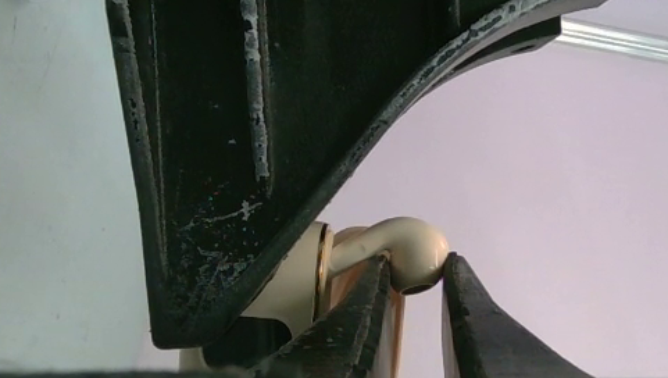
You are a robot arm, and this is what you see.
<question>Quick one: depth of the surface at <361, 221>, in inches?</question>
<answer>32.5 inches</answer>
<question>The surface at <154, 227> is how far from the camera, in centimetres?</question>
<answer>12.1 centimetres</answer>
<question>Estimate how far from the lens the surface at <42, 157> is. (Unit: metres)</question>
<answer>0.462 metres</answer>
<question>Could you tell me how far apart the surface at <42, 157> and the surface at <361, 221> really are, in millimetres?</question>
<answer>444 millimetres</answer>
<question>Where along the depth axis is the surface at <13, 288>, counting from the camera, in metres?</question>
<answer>0.447 metres</answer>
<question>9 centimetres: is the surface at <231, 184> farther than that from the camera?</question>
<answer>yes</answer>
